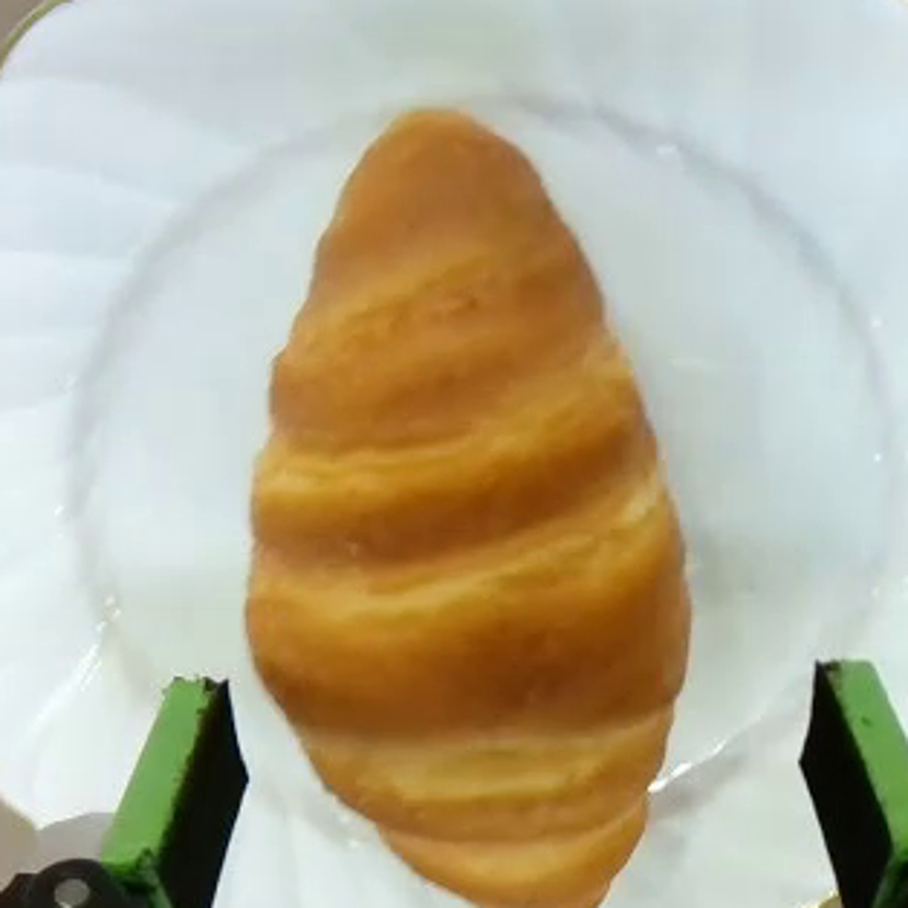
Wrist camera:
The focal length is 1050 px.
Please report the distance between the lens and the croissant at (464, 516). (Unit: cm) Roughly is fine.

14 centimeters

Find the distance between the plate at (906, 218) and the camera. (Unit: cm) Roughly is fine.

15 centimeters

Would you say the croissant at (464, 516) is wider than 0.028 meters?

Yes

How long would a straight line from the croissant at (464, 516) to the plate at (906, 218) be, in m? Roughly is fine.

0.08 meters

